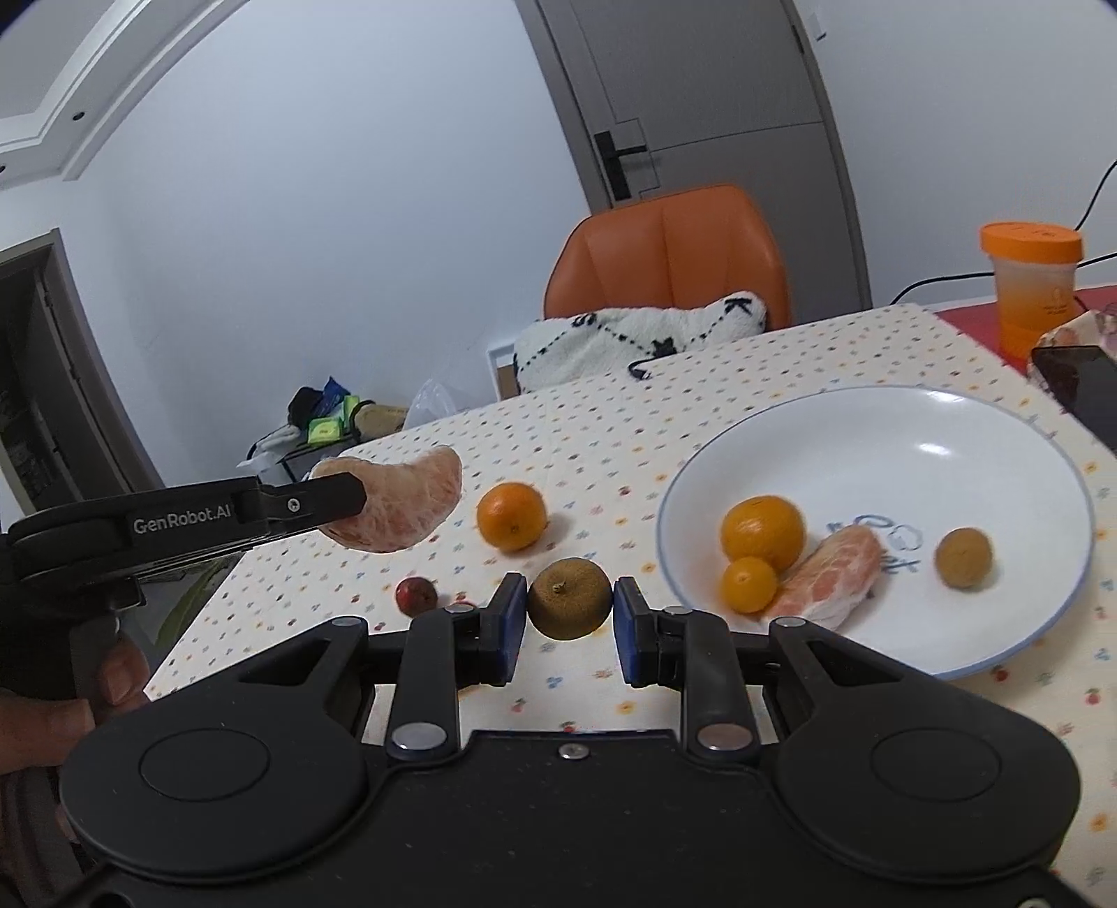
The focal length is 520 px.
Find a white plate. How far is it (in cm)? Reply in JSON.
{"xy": [916, 464], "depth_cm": 24.3}
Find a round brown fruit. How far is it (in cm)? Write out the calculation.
Pixel: (572, 594)
Opposite edges: (569, 558), (569, 639)
Span in pixels = 639 - 558 = 81 px
Physical span ≈ 2.1 cm
Distance = focal length · physical span / span in pixels = 520 · 2.1 / 81 = 13.5 cm
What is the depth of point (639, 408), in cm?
45.5
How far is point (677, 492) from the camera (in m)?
0.257
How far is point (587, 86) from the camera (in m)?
1.354
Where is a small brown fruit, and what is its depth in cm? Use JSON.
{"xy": [963, 556], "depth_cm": 16.8}
